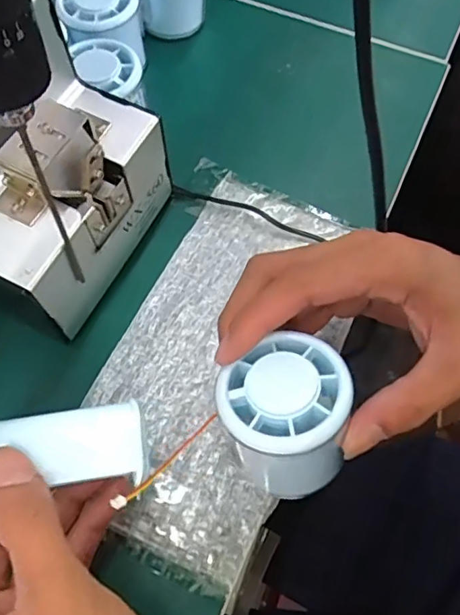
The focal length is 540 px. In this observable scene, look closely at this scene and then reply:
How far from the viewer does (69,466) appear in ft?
0.766

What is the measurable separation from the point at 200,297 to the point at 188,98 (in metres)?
0.188

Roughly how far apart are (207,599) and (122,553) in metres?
0.049

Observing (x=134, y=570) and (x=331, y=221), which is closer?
(x=134, y=570)

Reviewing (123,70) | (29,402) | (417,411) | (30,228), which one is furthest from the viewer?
(123,70)

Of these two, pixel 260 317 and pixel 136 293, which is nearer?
pixel 260 317

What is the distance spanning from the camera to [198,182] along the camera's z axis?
1.229 feet

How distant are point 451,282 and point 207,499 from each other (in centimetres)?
16.7

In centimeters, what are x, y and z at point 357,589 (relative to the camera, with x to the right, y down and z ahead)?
(11.2, 24.5, 48.7)

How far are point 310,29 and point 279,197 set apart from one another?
0.165m

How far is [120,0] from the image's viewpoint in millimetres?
369

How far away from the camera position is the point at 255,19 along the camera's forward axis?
0.440 metres

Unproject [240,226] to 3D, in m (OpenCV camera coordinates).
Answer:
(0.007, -0.055, 0.359)

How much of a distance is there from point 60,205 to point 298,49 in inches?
9.78

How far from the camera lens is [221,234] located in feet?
1.172

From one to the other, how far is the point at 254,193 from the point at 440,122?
38.9cm

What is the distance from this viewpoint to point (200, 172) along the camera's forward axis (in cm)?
37.8

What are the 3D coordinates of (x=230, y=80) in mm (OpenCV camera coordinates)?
(0, -185, 427)

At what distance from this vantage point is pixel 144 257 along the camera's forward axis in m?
0.359

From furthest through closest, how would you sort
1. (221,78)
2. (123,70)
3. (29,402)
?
(221,78)
(123,70)
(29,402)

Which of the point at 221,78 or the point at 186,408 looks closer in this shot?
the point at 186,408

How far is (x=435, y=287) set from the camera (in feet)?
0.776

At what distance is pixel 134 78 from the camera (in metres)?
0.344
